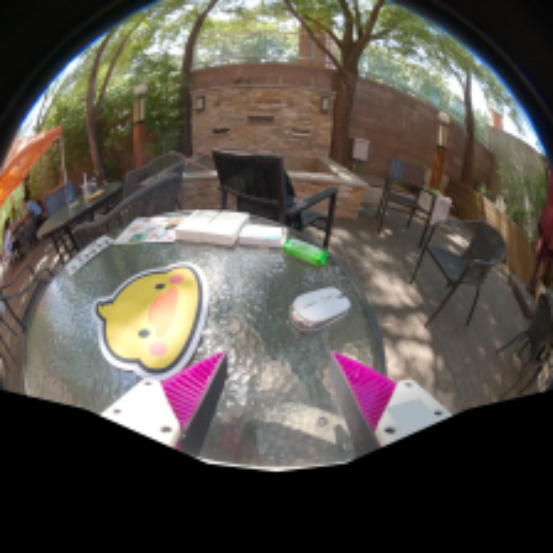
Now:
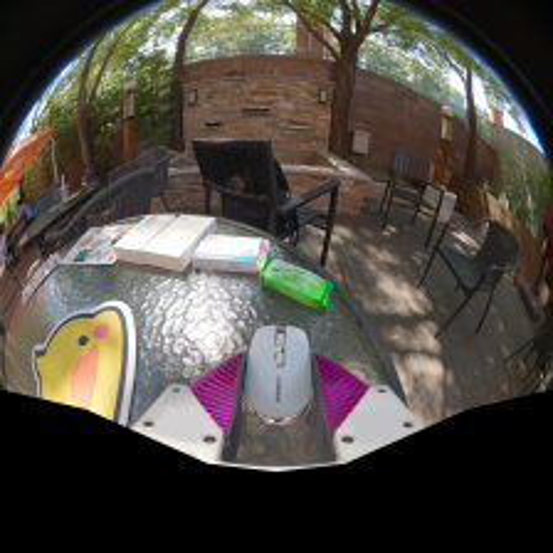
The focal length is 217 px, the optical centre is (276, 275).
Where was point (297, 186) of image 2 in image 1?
[300, 191]
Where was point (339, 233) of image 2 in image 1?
[338, 235]
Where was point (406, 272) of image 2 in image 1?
[399, 270]
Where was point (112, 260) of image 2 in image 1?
[172, 239]
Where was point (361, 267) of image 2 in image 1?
[358, 265]
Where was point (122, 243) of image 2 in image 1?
[183, 227]
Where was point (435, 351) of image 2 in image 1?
[425, 339]
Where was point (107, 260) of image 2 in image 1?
[167, 239]
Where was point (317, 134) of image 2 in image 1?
[319, 141]
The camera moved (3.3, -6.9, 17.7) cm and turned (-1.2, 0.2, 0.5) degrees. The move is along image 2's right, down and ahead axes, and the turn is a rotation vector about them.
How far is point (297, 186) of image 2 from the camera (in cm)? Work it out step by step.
Same point in image 1: (300, 191)
Lens distortion: too large to triangulate
Depth ≈ 201.7 cm
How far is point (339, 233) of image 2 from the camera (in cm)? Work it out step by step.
Same point in image 1: (338, 235)
Lens distortion: small
With the camera's turn undone = (338, 235) rotated by (1.2, -0.2, -0.5) degrees = (337, 230)
Parallax in y = 230 - 233 = -3 px, too small to triangulate
Depth ≈ 188.8 cm
